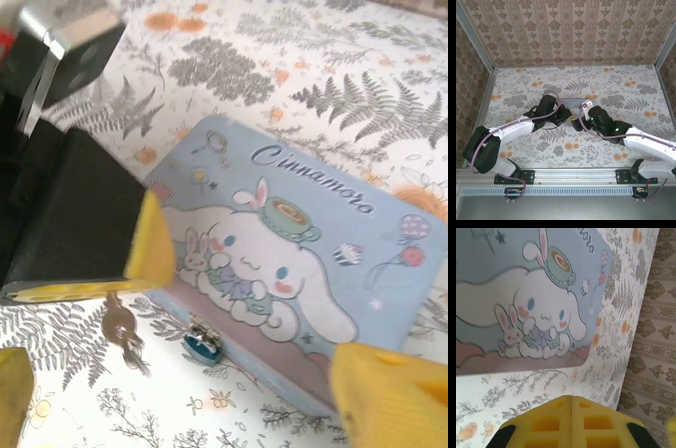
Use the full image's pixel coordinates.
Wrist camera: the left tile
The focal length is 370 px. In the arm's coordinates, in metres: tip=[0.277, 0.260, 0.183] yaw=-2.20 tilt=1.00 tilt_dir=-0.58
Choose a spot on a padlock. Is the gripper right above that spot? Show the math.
Padlock: pixel (201, 344)
Going straight down, the gripper lands at: (201, 415)
Offset right in the picture ~ 0.002 m
Offset up in the picture ~ 0.038 m
Picture right, in the arm's axes = (cos(yaw), sin(yaw)) = (cos(-2.20), sin(-2.20)) = (-0.589, -0.808)
Picture up, in the arm's axes = (-sin(yaw), cos(yaw)) = (0.808, -0.589)
Move = offset right * picture right + offset up * picture up = 0.002 * (-0.589, -0.808) + 0.038 * (0.808, -0.589) = (0.030, -0.024) m
New position = tip + move = (0.277, 0.260) + (0.030, -0.024) = (0.307, 0.236) m
Distance to move = sqrt(0.030**2 + (-0.024)**2) = 0.038 m
Lined up (within 0.02 m)? 0.038 >= 0.02, so no
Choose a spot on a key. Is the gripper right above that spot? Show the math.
Key: pixel (120, 331)
Going straight down, the gripper lands at: (201, 415)
Offset right in the picture ~ -0.058 m
Offset up in the picture ~ 0.056 m
Picture right, in the arm's axes = (cos(yaw), sin(yaw)) = (cos(-2.20), sin(-2.20)) = (-0.589, -0.808)
Picture up, in the arm's axes = (-sin(yaw), cos(yaw)) = (0.808, -0.589)
Move = offset right * picture right + offset up * picture up = -0.058 * (-0.589, -0.808) + 0.056 * (0.808, -0.589) = (0.079, 0.014) m
New position = tip + move = (0.277, 0.260) + (0.079, 0.014) = (0.356, 0.274) m
Distance to move = sqrt(0.079**2 + 0.014**2) = 0.080 m
Lined up (within 0.02 m)? 0.080 >= 0.02, so no
